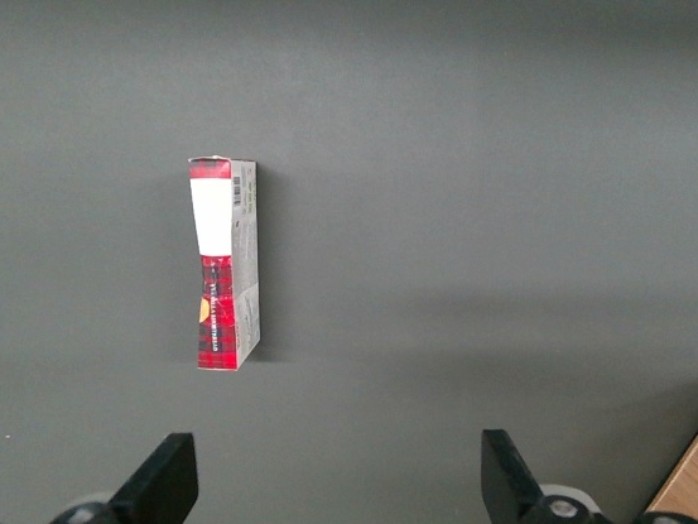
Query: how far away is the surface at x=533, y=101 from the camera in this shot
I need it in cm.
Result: 51.3 cm.
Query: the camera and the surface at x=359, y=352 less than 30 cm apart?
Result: No.
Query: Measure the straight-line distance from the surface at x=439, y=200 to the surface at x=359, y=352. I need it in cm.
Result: 19.9 cm.
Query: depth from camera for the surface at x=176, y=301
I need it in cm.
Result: 57.0 cm.
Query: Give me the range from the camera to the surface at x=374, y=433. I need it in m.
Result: 0.591 m.
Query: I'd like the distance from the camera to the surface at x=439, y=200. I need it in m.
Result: 0.538 m.
